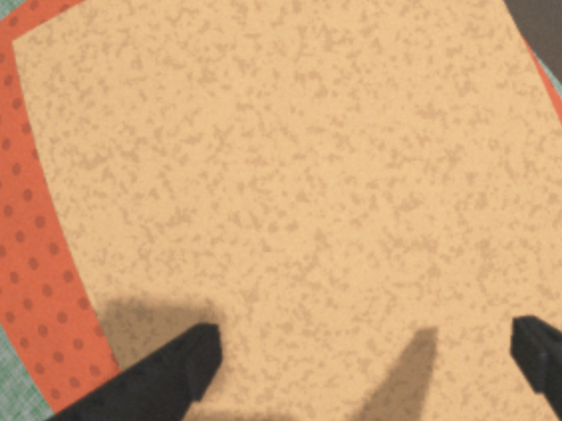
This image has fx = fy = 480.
the box at (328, 223) camera range ... 16.1 cm.
foreground pick, point (553, 64) vs point (275, 211) ... Point (275, 211).
point (511, 140) range from camera ... 15.7 cm.
